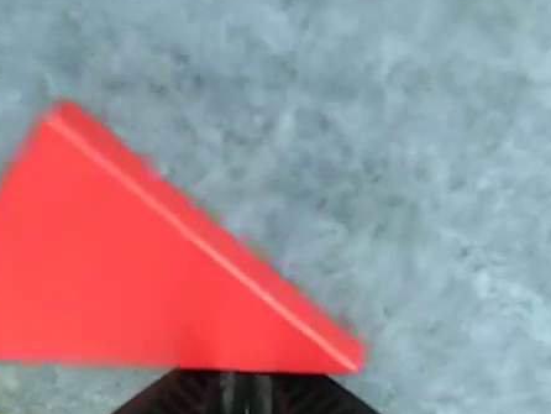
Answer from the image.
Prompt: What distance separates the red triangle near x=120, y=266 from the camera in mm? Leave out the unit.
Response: 105

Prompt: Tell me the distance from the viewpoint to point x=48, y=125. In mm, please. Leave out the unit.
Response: 95

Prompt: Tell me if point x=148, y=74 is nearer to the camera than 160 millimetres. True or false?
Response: True

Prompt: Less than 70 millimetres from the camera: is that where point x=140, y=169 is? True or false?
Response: False

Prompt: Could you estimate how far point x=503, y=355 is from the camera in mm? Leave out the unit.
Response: 109

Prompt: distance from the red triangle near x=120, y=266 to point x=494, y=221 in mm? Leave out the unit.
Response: 69

